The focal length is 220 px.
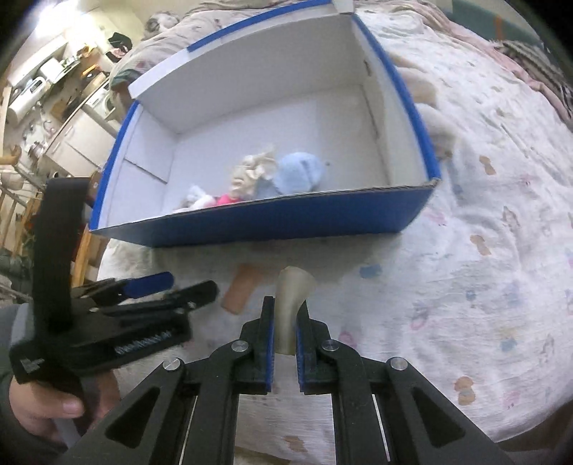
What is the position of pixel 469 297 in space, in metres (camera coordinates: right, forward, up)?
(0.168, 0.144, -0.045)

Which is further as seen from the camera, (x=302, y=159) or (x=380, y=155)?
(x=380, y=155)

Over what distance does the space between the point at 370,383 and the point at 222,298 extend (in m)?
0.188

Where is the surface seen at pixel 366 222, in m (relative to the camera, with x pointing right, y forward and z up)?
(0.062, 0.158, 0.019)

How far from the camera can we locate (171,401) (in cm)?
4.8

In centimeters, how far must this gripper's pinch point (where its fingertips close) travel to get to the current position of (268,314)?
3.0

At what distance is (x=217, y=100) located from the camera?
0.887ft

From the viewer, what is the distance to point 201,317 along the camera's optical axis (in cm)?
22.1

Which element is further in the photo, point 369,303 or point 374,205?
point 369,303

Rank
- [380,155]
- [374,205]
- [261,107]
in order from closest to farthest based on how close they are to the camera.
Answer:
[374,205] < [380,155] < [261,107]

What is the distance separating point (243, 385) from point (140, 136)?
35.8 cm

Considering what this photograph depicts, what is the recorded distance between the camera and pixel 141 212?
0.892 feet

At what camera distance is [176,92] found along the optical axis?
238 millimetres

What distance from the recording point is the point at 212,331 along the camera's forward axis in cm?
21.1

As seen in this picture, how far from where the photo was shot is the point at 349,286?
191mm

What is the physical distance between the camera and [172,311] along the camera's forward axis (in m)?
0.112

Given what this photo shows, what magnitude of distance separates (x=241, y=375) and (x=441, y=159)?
0.282m

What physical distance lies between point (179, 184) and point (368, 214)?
288mm

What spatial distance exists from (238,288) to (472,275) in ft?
0.770

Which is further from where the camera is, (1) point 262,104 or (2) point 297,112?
(1) point 262,104

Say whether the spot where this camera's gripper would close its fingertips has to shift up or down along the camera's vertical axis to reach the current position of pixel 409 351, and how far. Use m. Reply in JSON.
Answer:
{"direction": "down", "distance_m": 0.051}

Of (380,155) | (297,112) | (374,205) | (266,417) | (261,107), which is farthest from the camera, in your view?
(261,107)

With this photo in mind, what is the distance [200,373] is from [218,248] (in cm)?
19.5

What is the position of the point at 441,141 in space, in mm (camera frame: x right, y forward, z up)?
(172, 175, 117)

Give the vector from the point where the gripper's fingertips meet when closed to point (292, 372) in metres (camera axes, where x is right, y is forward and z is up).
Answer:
(0.006, 0.044, -0.073)

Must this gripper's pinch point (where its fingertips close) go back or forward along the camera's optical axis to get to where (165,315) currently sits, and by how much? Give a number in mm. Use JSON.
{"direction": "back", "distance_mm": 20}

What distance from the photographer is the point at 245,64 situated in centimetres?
20.8
